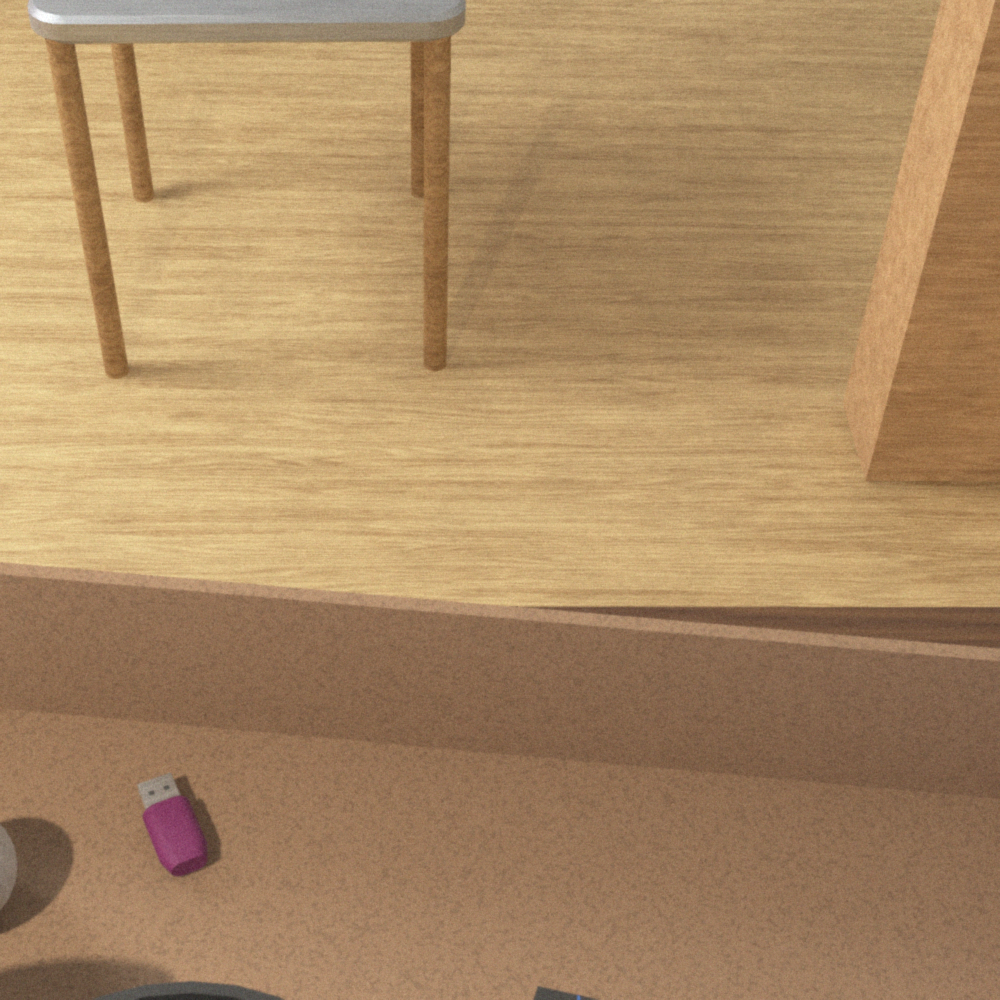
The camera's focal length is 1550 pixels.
[INFO] estimated depth of the USB stick at (172, 826): 20.3 in
[INFO] dist the point at (224, 974) to the USB stick at (172, 826): 2.1 in
[INFO] foreground pick, the point at (738, 761) vs the point at (398, 587): The point at (738, 761)
[INFO] direct distance the point at (738, 761)–the point at (398, 587): 42.8 in
[INFO] distance the point at (149, 204) to the point at (56, 639): 66.1 in
